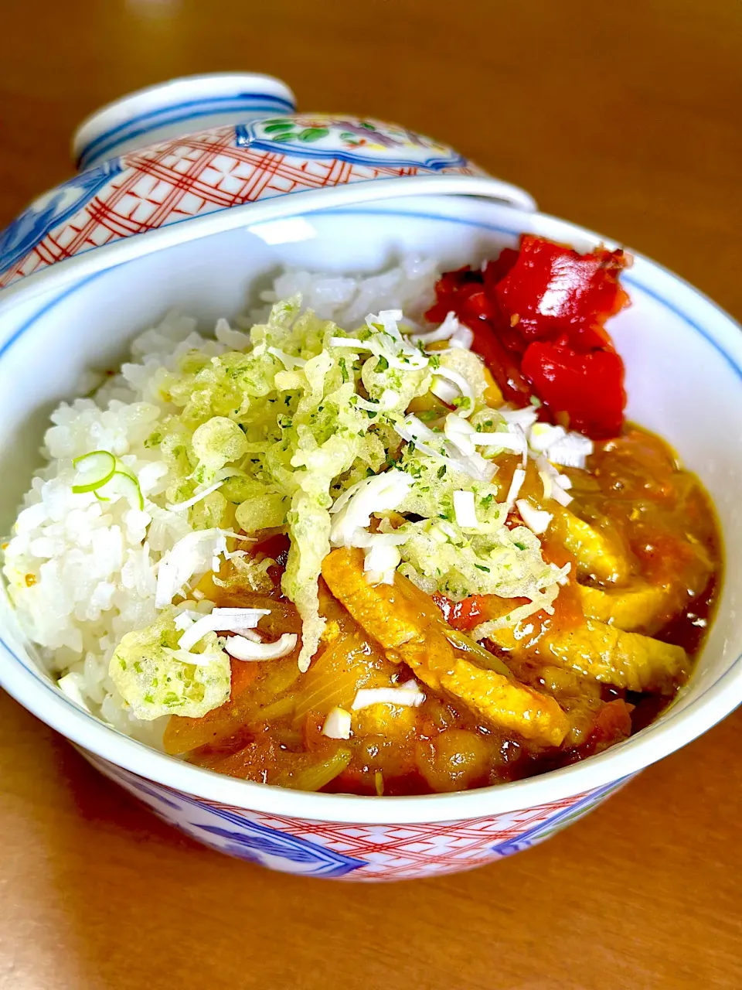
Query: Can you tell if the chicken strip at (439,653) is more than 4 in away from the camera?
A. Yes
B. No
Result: A.
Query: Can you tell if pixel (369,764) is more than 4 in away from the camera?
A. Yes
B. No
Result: A.
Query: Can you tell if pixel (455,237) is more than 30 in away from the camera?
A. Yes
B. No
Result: B.
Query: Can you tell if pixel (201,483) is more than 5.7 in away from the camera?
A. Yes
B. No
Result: A.
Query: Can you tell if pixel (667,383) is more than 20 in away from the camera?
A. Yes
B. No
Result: B.
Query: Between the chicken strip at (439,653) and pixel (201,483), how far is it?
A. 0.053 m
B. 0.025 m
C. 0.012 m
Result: A.
